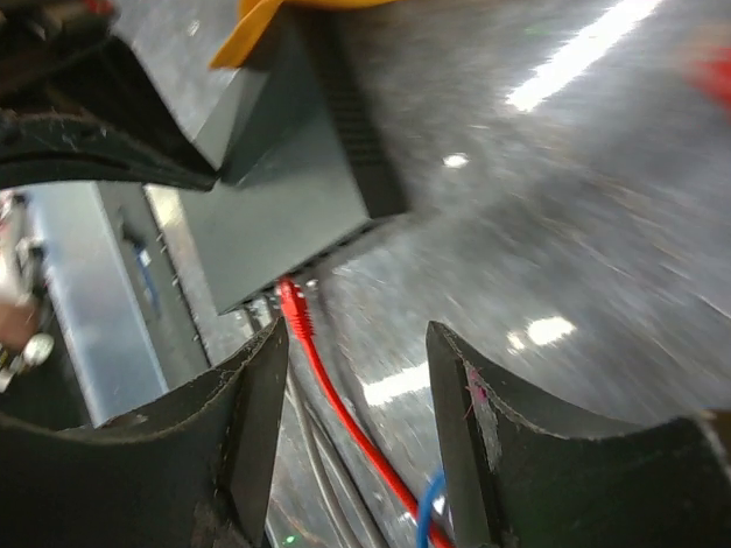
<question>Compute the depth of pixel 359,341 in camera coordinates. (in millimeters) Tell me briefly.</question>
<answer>It's 236 millimeters away.</answer>
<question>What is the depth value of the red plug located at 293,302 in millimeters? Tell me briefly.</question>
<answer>242 millimeters or so.</answer>
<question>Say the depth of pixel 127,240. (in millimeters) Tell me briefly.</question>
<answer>Close to 455 millimeters.</answer>
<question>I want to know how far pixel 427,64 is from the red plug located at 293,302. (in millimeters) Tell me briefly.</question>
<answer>approx 132 millimeters</answer>
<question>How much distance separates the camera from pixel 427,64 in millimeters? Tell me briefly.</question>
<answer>Maybe 173 millimeters.</answer>
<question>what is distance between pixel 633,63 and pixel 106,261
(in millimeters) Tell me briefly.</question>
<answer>About 559 millimeters, straight-line.</answer>
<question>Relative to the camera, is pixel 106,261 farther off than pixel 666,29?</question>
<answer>yes</answer>
